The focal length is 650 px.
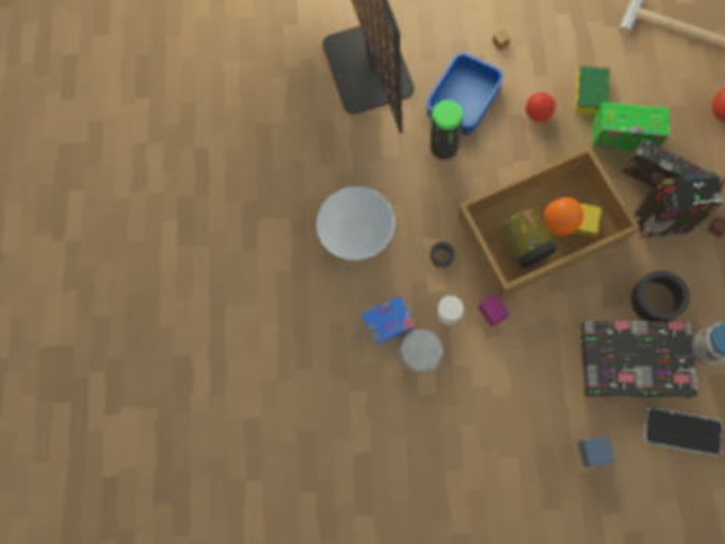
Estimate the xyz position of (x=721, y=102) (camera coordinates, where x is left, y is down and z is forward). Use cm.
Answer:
(-76.3, -36.1, 136.9)

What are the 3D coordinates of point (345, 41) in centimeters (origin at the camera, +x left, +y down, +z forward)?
(3.9, -54.2, 154.0)

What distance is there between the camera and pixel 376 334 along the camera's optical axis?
131.3 centimetres

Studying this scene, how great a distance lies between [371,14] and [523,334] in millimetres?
683

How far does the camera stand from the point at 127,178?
1488 millimetres

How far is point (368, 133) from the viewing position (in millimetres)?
1476

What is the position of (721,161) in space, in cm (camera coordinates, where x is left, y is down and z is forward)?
(-77.8, -24.0, 139.3)

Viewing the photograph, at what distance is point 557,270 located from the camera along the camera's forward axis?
1324mm

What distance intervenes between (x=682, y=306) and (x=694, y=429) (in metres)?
0.24

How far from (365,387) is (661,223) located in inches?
26.55

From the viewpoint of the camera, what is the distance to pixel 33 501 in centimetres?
129.4

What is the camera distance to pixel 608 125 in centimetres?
135.2

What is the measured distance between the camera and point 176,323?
1379mm

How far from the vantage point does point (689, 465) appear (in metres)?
1.22

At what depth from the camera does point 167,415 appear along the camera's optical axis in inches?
52.10
